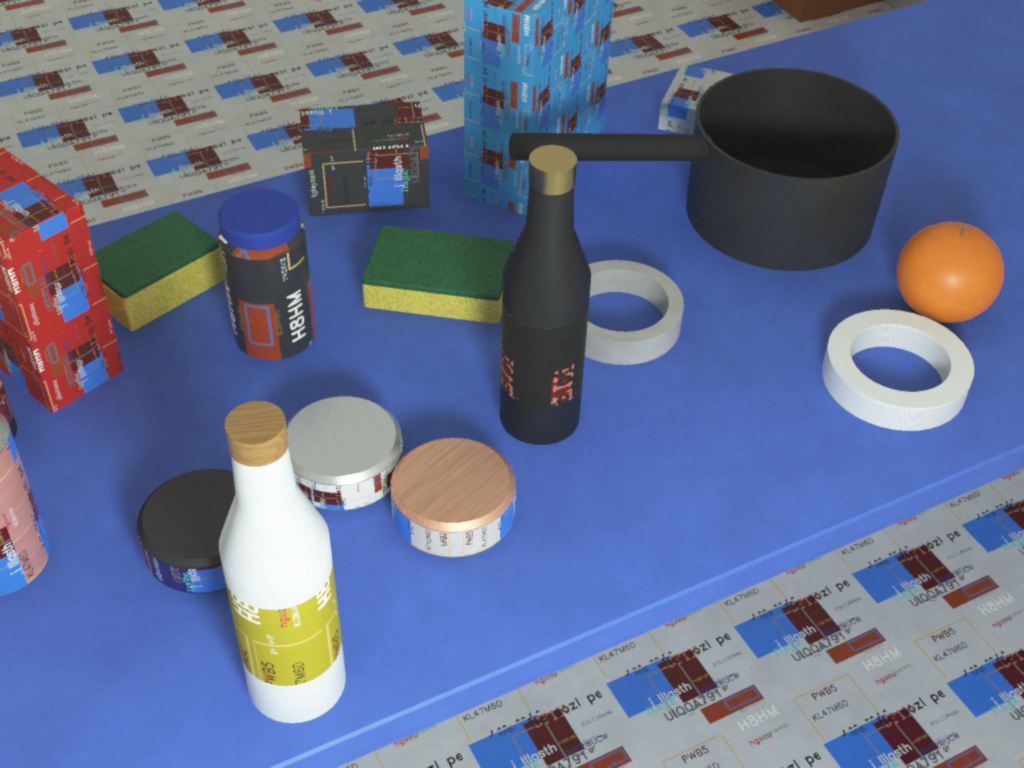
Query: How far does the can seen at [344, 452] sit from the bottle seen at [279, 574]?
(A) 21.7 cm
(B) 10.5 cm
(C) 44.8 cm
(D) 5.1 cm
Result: (A)
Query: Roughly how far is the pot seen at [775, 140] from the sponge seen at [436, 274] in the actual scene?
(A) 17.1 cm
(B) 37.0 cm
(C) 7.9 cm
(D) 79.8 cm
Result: (B)
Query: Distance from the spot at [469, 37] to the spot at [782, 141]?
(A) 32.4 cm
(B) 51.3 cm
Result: (A)
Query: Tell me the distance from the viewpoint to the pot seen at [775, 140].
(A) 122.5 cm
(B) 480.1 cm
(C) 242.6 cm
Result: (A)
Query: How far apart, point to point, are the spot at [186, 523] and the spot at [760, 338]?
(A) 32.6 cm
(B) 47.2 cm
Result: (B)
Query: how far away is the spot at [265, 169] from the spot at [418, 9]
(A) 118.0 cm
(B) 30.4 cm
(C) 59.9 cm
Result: (C)
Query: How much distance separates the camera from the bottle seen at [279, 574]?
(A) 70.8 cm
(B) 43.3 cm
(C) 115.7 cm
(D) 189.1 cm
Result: (A)
